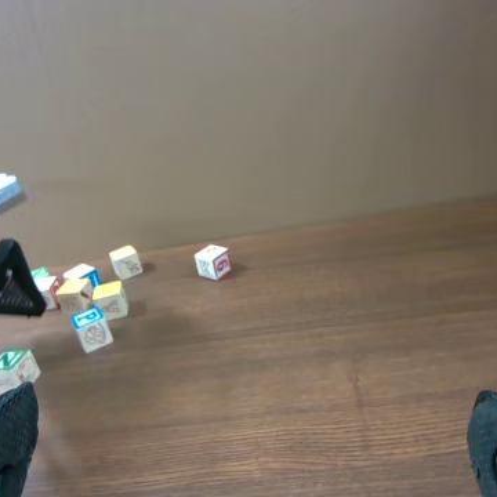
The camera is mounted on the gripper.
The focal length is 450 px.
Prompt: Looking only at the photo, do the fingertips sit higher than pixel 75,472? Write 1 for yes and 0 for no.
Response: 1

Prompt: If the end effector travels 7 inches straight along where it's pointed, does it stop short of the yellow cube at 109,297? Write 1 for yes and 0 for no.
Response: 1

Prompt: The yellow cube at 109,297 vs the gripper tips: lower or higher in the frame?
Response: higher

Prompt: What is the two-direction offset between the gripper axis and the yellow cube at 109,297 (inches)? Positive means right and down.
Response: [-6.2, 7.0]

